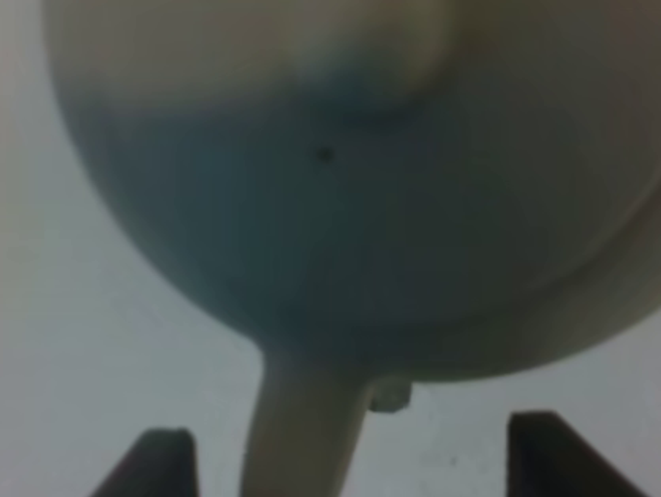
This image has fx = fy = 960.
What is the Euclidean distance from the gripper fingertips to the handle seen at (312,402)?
0.06 meters.
